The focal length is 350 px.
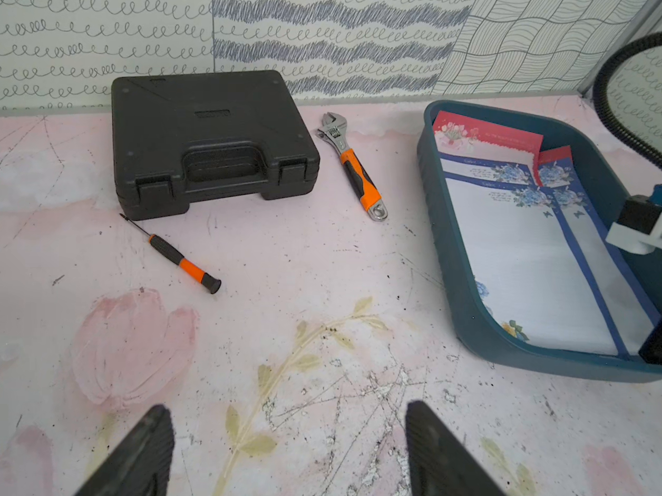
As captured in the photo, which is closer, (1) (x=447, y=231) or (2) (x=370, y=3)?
(1) (x=447, y=231)

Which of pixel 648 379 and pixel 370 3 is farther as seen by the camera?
pixel 370 3

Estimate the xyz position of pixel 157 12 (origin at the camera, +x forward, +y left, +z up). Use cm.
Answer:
(41.7, 22.5, 28.6)

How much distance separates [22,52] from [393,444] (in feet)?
1.97

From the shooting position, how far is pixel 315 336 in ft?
1.18

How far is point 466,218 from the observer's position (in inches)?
19.40

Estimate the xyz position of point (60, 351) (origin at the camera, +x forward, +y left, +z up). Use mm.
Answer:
(294, 241, -86)

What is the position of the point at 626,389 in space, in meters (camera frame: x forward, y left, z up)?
(0.410, -0.295, -0.132)

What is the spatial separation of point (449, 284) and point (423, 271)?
36 mm

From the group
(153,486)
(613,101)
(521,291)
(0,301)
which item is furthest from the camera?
(613,101)

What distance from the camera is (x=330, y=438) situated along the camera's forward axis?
0.32m

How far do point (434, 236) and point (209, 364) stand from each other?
0.30m

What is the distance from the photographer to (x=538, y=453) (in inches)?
13.92

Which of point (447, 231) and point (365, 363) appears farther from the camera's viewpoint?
point (447, 231)

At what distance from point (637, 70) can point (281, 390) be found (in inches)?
35.75

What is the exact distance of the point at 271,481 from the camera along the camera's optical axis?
288 millimetres

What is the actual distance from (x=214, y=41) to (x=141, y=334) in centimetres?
38.2

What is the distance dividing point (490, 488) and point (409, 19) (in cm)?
61.5

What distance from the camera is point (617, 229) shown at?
382mm

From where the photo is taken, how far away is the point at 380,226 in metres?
0.46

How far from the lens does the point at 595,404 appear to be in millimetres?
393

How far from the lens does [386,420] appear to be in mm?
336

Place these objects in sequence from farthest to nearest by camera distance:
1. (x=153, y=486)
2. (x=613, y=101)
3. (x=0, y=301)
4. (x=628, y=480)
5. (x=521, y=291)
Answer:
(x=613, y=101) → (x=521, y=291) → (x=628, y=480) → (x=0, y=301) → (x=153, y=486)
